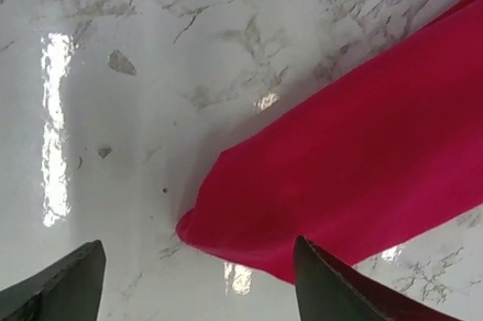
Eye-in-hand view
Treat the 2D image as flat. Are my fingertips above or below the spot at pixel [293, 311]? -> In the 2D image, the fingertips are above the spot at pixel [293, 311].
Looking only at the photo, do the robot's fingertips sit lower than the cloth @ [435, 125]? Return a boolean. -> True.
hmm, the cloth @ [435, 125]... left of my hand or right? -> Hmm, right.
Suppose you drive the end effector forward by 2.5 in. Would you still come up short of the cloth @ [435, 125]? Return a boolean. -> False
